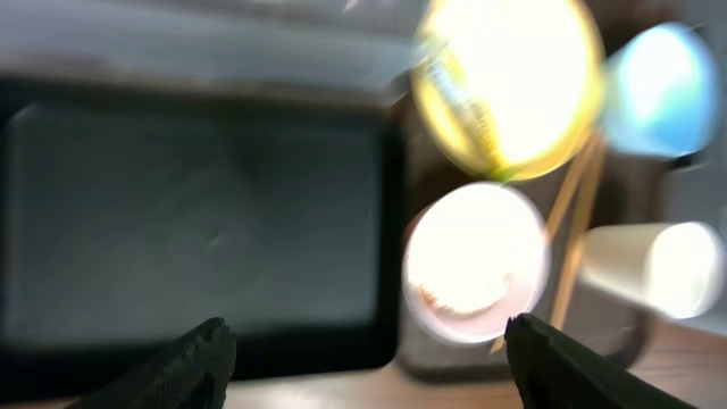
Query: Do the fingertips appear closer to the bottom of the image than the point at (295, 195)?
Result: Yes
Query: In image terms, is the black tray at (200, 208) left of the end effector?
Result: Yes
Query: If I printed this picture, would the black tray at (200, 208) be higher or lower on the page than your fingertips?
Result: Higher
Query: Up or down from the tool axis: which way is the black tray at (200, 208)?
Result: Down
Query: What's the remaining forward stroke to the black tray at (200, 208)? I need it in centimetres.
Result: Approx. 16.5 cm
